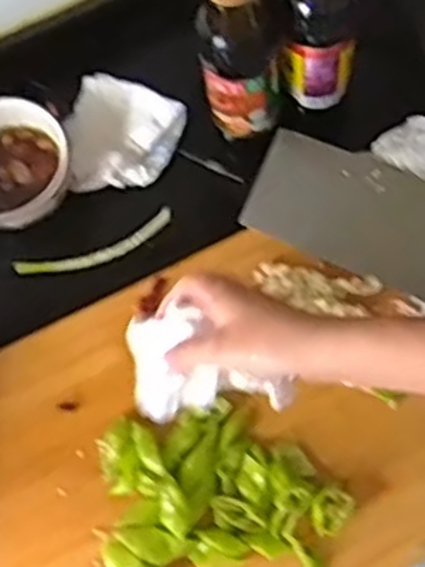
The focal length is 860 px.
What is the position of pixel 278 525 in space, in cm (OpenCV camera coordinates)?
(5.1, 18.2, 66.3)

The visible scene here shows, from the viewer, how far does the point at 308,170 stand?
74.4 cm

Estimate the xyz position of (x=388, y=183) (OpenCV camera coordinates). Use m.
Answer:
(0.153, -0.087, 0.733)

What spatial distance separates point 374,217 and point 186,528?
0.991 feet

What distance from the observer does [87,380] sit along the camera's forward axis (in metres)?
0.727

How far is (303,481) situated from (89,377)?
19.7cm

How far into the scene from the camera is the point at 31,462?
71.0cm

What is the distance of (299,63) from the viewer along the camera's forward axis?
2.344ft

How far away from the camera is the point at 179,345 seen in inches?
22.02

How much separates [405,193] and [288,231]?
0.110 m

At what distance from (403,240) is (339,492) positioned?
22.4 centimetres

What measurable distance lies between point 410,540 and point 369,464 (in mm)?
63

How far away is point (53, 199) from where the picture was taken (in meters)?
0.765

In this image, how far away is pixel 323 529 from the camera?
0.657 m

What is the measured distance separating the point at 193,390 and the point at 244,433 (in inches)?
5.62

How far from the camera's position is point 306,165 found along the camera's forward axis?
744mm

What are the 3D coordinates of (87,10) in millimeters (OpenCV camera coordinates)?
(-122, -268, 828)

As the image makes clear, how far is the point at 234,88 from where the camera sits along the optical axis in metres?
0.682
